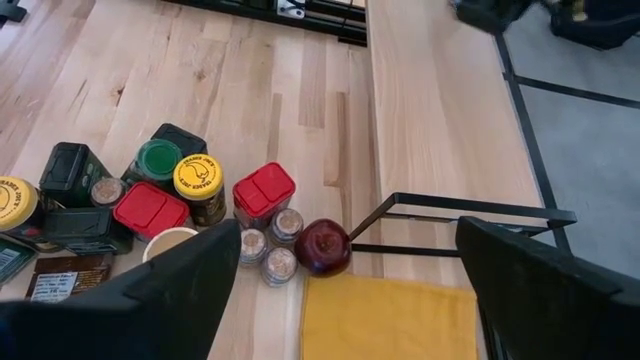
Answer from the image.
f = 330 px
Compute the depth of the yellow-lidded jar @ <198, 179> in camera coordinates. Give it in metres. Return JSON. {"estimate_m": 0.33}
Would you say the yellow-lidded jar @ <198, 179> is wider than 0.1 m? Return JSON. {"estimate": false}
